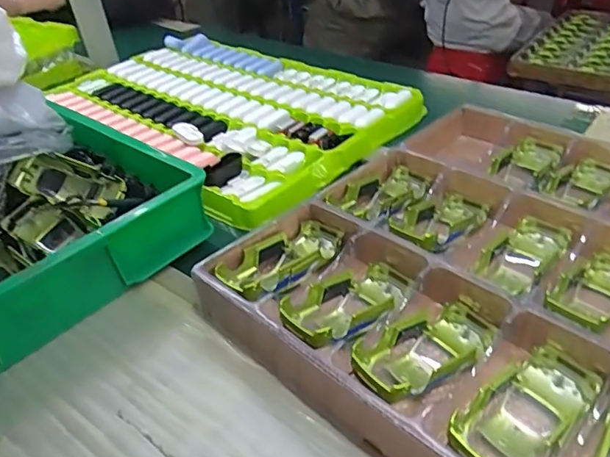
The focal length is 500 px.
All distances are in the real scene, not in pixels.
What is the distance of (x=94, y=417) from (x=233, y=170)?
1.151 feet

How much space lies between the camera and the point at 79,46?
1.087 meters

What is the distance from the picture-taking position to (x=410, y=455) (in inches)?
12.14

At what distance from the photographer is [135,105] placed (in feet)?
2.830

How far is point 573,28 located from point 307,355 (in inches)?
74.46

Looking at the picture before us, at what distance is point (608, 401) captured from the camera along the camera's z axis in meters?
0.323

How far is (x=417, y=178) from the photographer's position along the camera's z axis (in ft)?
1.974

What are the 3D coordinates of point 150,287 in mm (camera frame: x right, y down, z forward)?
(-153, 60, 501)

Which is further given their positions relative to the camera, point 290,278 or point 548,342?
point 290,278

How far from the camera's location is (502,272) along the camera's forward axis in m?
0.476

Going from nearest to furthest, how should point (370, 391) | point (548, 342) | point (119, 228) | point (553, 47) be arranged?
point (370, 391) → point (548, 342) → point (119, 228) → point (553, 47)

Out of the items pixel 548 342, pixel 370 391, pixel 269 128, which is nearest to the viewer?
pixel 370 391

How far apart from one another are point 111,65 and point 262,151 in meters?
0.475

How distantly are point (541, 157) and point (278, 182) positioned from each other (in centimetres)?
33.2

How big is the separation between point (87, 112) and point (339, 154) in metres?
0.443

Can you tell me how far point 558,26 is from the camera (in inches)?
70.48

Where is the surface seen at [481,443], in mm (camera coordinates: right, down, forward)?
(125, 152, 337)

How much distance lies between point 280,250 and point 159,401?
7.33 inches

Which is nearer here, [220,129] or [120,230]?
[120,230]

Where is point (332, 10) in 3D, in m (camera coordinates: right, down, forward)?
(0.127, -0.982, 2.307)

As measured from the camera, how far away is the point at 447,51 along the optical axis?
6.424ft

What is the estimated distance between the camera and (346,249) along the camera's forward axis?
1.560ft

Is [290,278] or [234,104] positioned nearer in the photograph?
[290,278]
